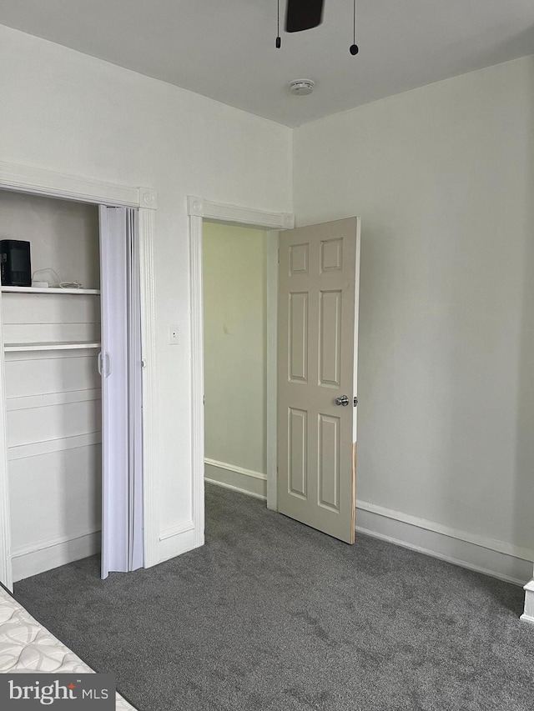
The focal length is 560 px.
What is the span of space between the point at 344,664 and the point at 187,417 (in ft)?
5.54

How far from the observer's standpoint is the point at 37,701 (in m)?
1.31

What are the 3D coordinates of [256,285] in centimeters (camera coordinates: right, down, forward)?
(-8, -56, 442)

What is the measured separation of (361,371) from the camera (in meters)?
3.78

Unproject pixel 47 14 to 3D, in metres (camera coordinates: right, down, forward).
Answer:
(-0.99, -1.54, 2.52)

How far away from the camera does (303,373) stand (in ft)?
12.8

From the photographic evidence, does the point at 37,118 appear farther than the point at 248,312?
No

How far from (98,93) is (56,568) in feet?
8.81

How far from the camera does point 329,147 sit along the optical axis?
3.88 metres

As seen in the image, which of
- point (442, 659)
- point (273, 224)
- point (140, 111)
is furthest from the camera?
point (273, 224)

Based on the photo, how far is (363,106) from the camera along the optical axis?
3.65 m

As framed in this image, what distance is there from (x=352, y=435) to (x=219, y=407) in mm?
1626

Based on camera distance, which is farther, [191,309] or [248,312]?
[248,312]

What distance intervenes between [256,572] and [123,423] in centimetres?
115

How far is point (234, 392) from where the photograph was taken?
4.67 meters

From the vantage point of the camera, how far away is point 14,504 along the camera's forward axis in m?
3.14

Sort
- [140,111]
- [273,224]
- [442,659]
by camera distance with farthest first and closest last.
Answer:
[273,224] → [140,111] → [442,659]

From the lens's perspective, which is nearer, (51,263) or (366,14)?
(366,14)

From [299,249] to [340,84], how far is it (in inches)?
41.3

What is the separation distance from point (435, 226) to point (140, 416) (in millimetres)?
2080

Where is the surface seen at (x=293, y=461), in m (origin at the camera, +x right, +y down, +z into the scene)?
(0.19, 0.77, 4.02)

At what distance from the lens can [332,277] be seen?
361 centimetres

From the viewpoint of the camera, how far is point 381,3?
2.42 metres
